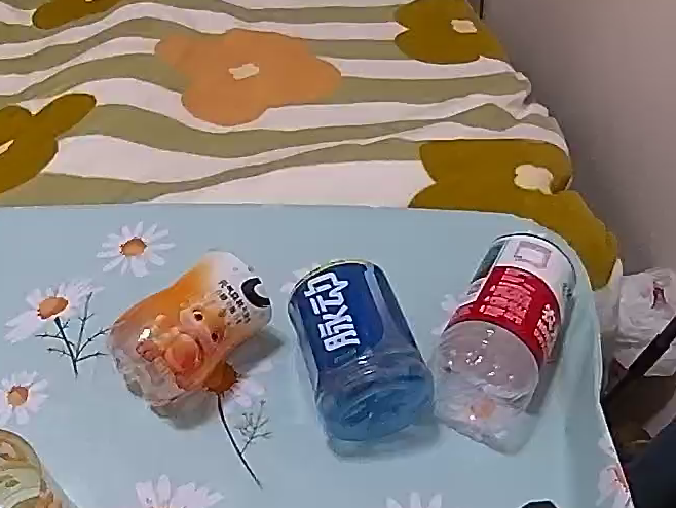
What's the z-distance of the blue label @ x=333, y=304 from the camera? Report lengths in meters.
0.346m.

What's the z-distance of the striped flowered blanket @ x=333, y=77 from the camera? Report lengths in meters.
0.922m.

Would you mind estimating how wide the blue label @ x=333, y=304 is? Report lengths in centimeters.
4.5cm.

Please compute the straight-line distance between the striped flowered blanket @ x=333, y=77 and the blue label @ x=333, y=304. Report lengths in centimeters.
69.7cm.

